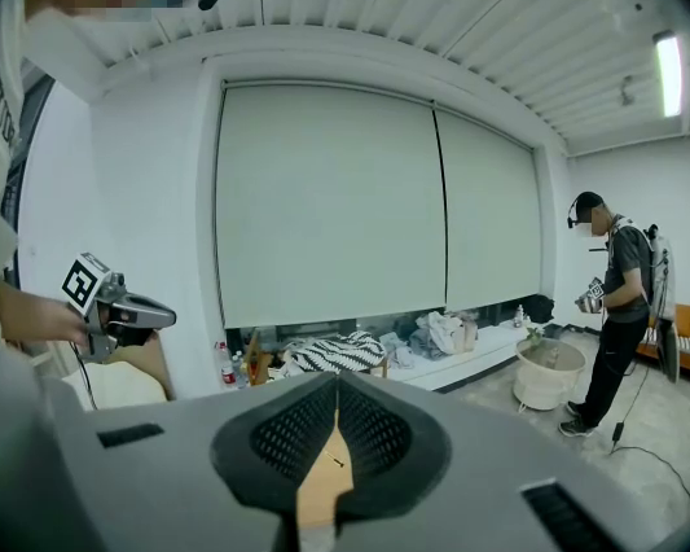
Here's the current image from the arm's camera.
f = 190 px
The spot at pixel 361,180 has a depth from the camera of 1.32 m.
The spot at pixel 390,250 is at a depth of 1.42 m.
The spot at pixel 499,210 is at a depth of 1.67 m.
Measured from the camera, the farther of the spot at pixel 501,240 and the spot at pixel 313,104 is the spot at pixel 501,240.
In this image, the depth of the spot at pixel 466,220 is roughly 1.57 m.
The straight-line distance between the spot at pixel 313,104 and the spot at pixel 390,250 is 1.26 m.
